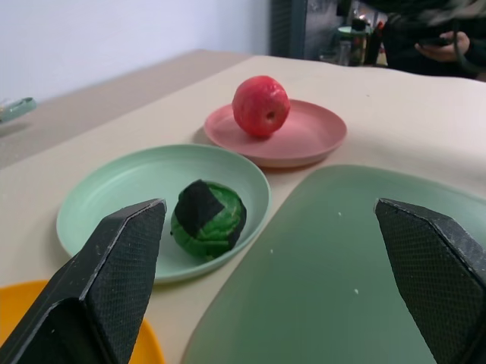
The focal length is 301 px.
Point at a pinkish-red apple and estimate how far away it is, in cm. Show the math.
Pixel: (261, 105)
Opposite edges: (239, 85), (281, 127)
Size in pixels = √((281 - 239)² + (127 - 85)²) = 59 px
True size ≈ 7.8 cm
Distance from the camera = focal length · true size / size in pixels = 301 · 7.8 / 59 = 39.8 cm
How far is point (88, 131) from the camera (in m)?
0.452
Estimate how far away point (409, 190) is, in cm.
31.3
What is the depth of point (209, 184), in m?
0.238
